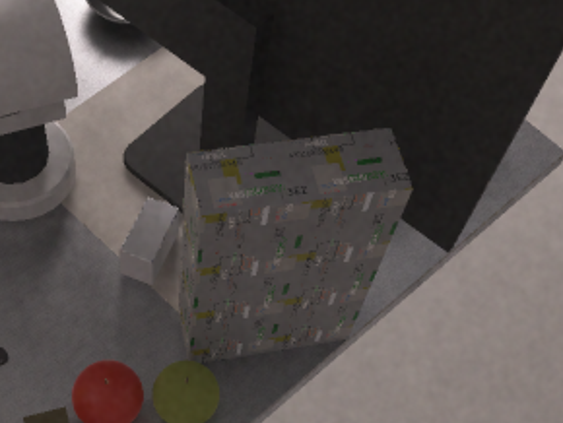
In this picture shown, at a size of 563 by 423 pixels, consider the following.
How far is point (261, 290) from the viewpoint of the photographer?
33.12 inches

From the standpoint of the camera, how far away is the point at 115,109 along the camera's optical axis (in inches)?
44.08

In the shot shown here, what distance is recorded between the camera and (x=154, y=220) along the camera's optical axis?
0.981 metres

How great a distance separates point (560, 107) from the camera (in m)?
2.317

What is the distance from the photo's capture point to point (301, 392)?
1.829m

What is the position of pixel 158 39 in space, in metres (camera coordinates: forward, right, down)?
(1.006, -0.134, -0.185)

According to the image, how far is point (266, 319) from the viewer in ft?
2.948

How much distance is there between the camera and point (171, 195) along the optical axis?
1051 mm

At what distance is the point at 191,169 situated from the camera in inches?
28.84

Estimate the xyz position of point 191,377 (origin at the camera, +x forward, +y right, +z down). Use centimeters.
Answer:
(88.1, -8.7, 16.0)
